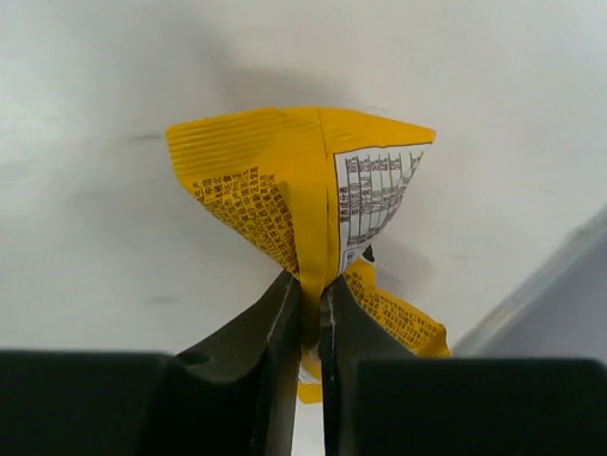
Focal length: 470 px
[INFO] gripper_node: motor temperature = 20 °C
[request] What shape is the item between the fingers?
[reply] It is pinched in the middle and flares out at the ends, like a bow tie.
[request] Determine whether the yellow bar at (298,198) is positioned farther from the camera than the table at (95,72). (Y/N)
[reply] N.
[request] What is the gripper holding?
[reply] a crinkled yellow wrapper
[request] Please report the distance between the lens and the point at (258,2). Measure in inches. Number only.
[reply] 5.5
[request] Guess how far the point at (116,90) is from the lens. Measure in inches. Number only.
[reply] 5.6
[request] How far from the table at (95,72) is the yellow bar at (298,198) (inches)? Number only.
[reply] 3.0
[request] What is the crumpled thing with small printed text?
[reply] a yellow wrapper
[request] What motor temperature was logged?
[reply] The logged motor temperature was 20 °C.
